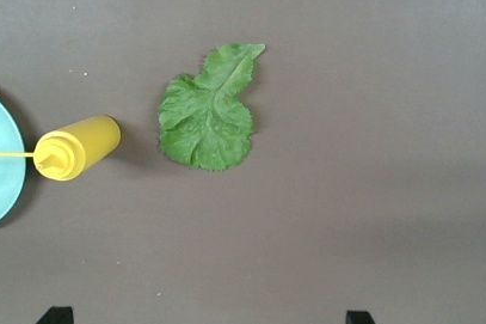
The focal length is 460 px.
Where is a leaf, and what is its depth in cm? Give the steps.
Location: (205, 123)
Endpoints: (199, 167), (216, 49)
Size in the image = √((216 - 199)² + (167 - 49)²) = 119 px
Physical size ≈ 14.4 cm
Distance = focal length · physical size / size in the image = 460 · 14.4 / 119 = 55.7 cm
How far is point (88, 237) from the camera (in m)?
0.593
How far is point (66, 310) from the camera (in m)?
0.146
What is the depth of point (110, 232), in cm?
59.1
